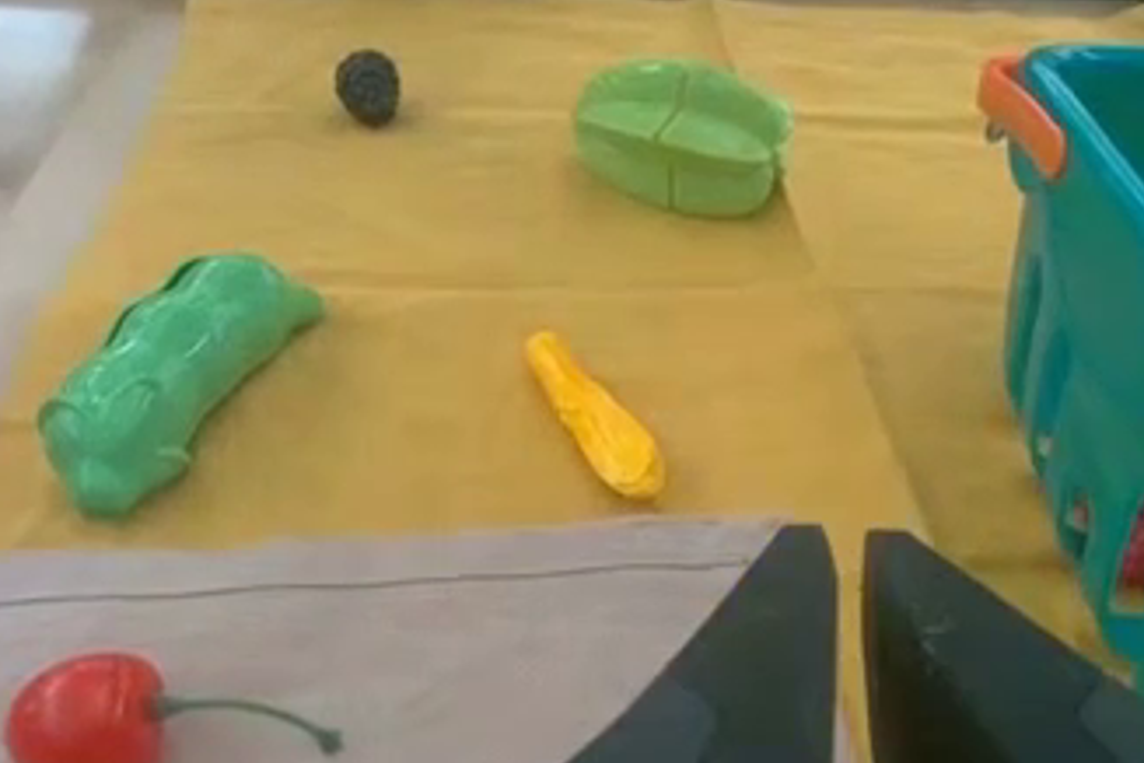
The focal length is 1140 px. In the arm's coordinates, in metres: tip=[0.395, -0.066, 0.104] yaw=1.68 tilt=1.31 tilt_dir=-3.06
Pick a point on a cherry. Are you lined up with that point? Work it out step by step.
Cherry: pixel (89, 708)
Spot straight below the gripper: below the picture
Offset right in the picture ≈ -0.117 m
Offset up in the picture ≈ 0.054 m
Picture right, in the arm's axes = (cos(yaw), sin(yaw)) = (cos(1.68), sin(1.68)) = (-0.109, 0.994)
Picture up, in the arm's axes = (-sin(yaw), cos(yaw)) = (-0.994, -0.109)
Move = offset right × picture right + offset up × picture up = -0.117 × (-0.109, 0.994) + 0.054 × (-0.994, -0.109) = (-0.041, -0.122) m
New position = tip + move = (0.395, -0.066) + (-0.041, -0.122) = (0.354, -0.188) m
Distance to move = √((-0.041)² + (-0.122)²) = 0.129 m
Lined up (within 0.02 m)? 0.129 ≥ 0.02, so no
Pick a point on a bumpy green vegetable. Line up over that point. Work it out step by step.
Bumpy green vegetable: pixel (204, 330)
Spot straight below the gripper: below the picture
Offset right in the picture ≈ -0.133 m
Offset up in the picture ≈ 0.157 m
Picture right, in the arm's axes = (cos(yaw), sin(yaw)) = (cos(1.68), sin(1.68)) = (-0.109, 0.994)
Picture up, in the arm's axes = (-sin(yaw), cos(yaw)) = (-0.994, -0.109)
Move = offset right × picture right + offset up × picture up = -0.133 × (-0.109, 0.994) + 0.157 × (-0.994, -0.109) = (-0.142, -0.149) m
New position = tip + move = (0.395, -0.066) + (-0.142, -0.149) = (0.253, -0.215) m
Distance to move = √((-0.142)² + (-0.149)²) = 0.206 m
Lined up before the move (within 0.02 m)? 0.206 ≥ 0.02, so no
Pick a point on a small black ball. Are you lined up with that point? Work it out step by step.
Small black ball: pixel (369, 89)
Spot straight below the gripper: below the picture
Offset right in the picture ≈ -0.134 m
Offset up in the picture ≈ 0.312 m
Picture right, in the arm's axes = (cos(yaw), sin(yaw)) = (cos(1.68), sin(1.68)) = (-0.109, 0.994)
Picture up, in the arm's axes = (-sin(yaw), cos(yaw)) = (-0.994, -0.109)
Move = offset right × picture right + offset up × picture up = -0.134 × (-0.109, 0.994) + 0.312 × (-0.994, -0.109) = (-0.296, -0.167) m
New position = tip + move = (0.395, -0.066) + (-0.296, -0.167) = (0.099, -0.233) m
Distance to move = √((-0.296)² + (-0.167)²) = 0.340 m
Lined up (within 0.02 m)? 0.340 ≥ 0.02, so no
